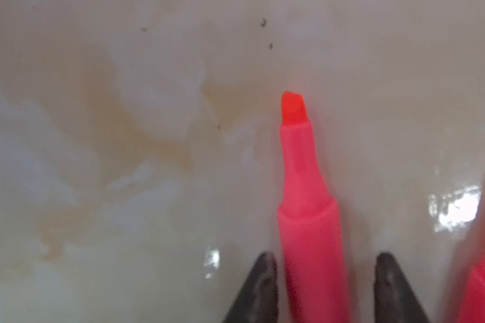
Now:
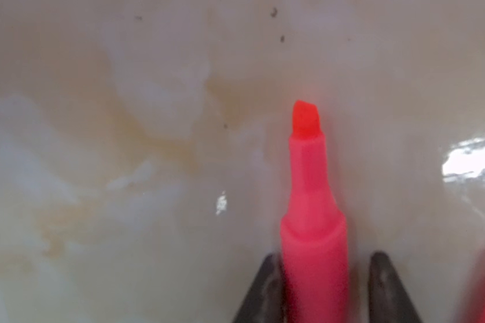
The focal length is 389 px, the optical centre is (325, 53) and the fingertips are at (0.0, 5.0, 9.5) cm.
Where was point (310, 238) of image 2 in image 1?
[304, 215]
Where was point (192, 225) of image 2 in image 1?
[186, 224]
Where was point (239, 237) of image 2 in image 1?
[231, 235]
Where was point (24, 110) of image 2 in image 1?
[33, 116]
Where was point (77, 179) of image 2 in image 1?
[78, 182]
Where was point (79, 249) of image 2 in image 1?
[77, 252]
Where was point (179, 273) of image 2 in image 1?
[172, 273]
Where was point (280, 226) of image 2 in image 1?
[273, 216]
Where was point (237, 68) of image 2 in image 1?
[230, 72]
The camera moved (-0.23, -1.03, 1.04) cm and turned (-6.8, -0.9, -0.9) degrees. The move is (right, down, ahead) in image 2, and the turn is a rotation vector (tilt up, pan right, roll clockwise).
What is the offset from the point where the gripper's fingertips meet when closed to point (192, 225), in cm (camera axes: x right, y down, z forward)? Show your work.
Same point in image 1: (186, 224)
Lens distortion: small
Corrected for the turn = (186, 224) rotated by (6.8, 0.9, 0.9) degrees = (196, 169)
Shift in y = 169 - 225 = -56 px
Pixels from centre = 169 - 53 = 116 px
Depth = (focal length * move down - pixels from centre * move ahead) / shift = (389 * (-1.03) - 116 * 1.04) / (-56) = (-400.67 - 120.64) / (-56) = -521.31 / (-56) = 9.3 cm
Right of the camera ~ -3.2 cm
Down from the camera ~ 3.9 cm
From the fingertips = (right, down, depth) - fingertips = (-3.2, 3.9, 9.3) - (0.0, 5.0, 9.5) = (-3.2, -1.1, -0.2) cm
Between the fingers? maybe
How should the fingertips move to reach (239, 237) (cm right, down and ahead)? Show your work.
Same point in image 1: (231, 235)
Lens distortion: small
Corrected for the turn = (231, 235) rotated by (6.8, 0.9, 0.9) degrees = (239, 180)
Shift in y = 180 - 237 = -57 px
Pixels from centre = 180 - 53 = 127 px
Depth = (focal length * move down - pixels from centre * move ahead) / shift = (389 * (-1.03) - 127 * 1.04) / (-57) = (-400.67 - 132.08) / (-57) = -532.75 / (-57) = 9.3 cm
Right of the camera ~ -2.0 cm
Down from the camera ~ 4.2 cm
From the fingertips = (right, down, depth) - fingertips = (-2.0, 4.2, 9.3) - (0.0, 5.0, 9.5) = (-2.0, -0.8, -0.2) cm
Between the fingers? maybe
